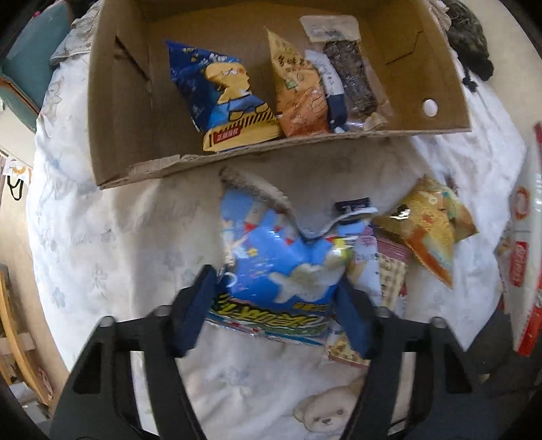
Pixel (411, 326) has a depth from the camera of 6.2 centimetres.
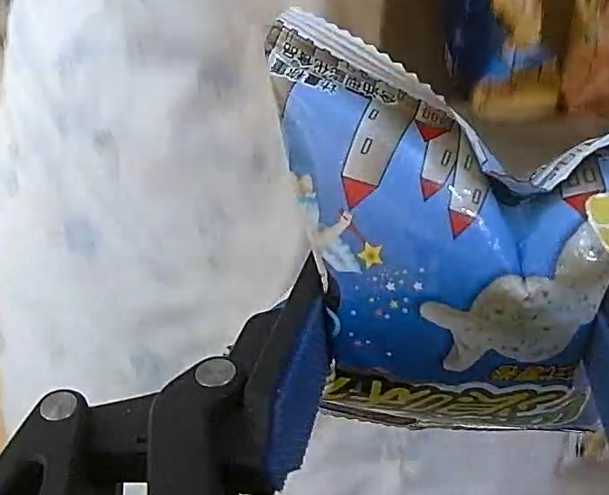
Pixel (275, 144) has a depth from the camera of 28.0 centimetres.
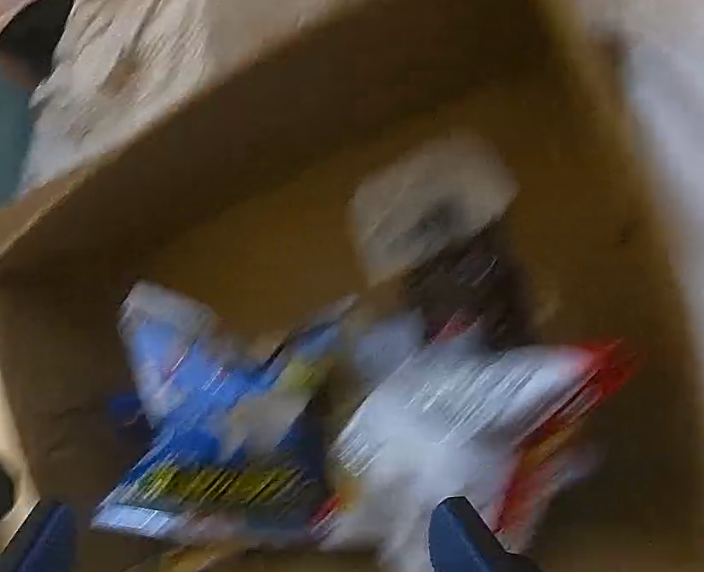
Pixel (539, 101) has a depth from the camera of 20.4 centimetres.
